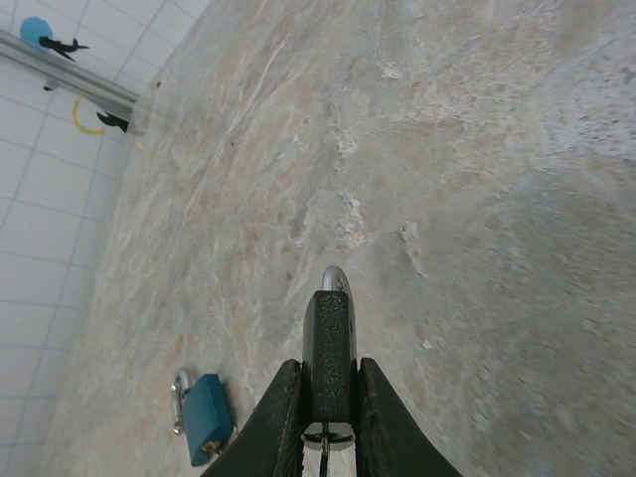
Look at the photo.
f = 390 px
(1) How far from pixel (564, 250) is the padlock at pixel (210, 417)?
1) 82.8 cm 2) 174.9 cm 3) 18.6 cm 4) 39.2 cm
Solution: 3
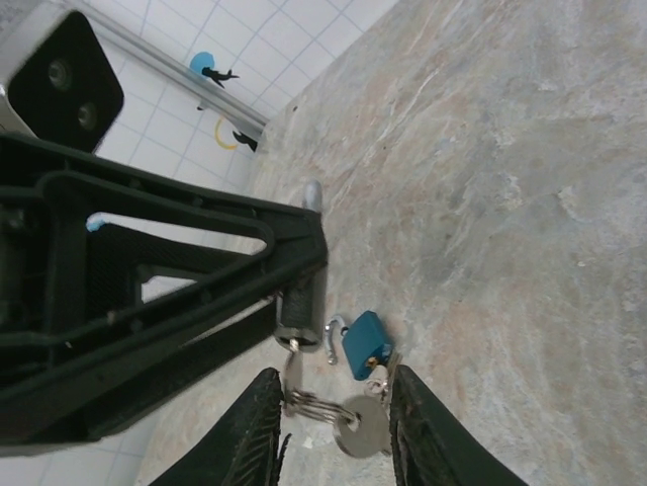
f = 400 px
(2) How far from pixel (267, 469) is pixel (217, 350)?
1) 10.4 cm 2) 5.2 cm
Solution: 2
